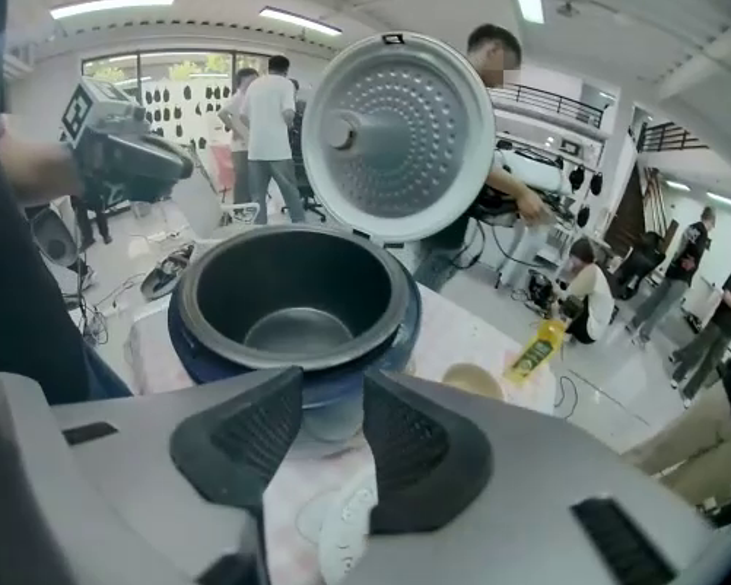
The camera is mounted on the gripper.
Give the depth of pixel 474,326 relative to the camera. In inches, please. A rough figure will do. 20 inches
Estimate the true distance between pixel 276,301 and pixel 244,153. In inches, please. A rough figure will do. 88 inches
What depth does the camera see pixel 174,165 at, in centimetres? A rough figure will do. 15 centimetres
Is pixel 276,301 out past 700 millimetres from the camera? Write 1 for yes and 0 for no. 0
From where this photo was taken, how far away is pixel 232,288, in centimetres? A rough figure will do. 27 centimetres
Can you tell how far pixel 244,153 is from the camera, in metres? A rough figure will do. 1.73 metres
